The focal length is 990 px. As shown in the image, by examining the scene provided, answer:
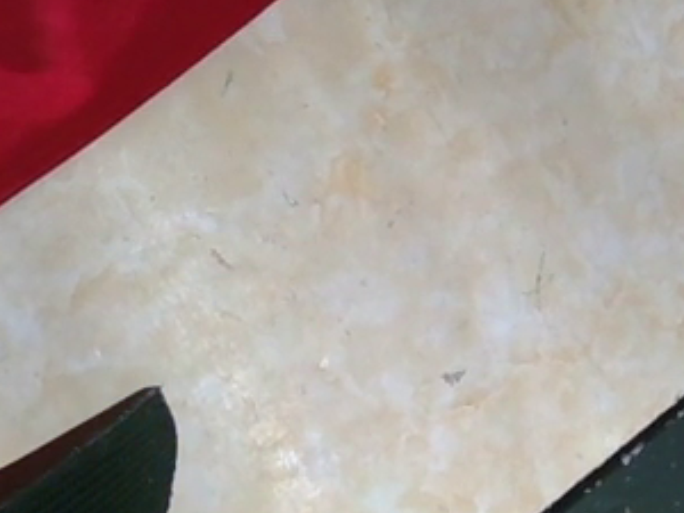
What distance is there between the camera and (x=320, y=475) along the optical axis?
0.393 metres

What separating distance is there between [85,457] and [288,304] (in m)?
0.278

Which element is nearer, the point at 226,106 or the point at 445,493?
the point at 226,106

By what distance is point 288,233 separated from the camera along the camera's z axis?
15.72 inches

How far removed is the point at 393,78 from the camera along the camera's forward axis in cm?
43.3

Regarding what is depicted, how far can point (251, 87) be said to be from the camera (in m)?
0.400

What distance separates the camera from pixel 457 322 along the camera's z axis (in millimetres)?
434

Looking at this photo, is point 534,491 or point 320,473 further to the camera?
point 534,491

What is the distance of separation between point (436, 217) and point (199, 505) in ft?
0.522

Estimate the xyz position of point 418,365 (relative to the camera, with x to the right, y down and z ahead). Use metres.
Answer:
(0.033, 0.047, 0.421)

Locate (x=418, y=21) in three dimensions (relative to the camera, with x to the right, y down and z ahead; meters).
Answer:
(0.035, -0.105, 0.443)

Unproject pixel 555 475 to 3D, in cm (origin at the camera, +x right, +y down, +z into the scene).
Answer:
(10.0, 10.3, 45.1)

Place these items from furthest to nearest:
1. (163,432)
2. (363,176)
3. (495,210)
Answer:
1. (495,210)
2. (363,176)
3. (163,432)

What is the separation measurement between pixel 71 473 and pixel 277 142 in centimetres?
29.7

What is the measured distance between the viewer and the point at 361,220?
41.6 cm

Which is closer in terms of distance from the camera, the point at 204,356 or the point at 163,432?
the point at 163,432

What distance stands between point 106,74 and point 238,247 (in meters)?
0.079

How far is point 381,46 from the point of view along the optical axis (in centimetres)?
43.2

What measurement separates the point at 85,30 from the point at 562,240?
0.235 meters

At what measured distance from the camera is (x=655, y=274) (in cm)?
50.0

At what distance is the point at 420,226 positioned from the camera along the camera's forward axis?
431 millimetres

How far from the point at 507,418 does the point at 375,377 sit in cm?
7.3

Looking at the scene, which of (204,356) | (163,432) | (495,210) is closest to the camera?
(163,432)
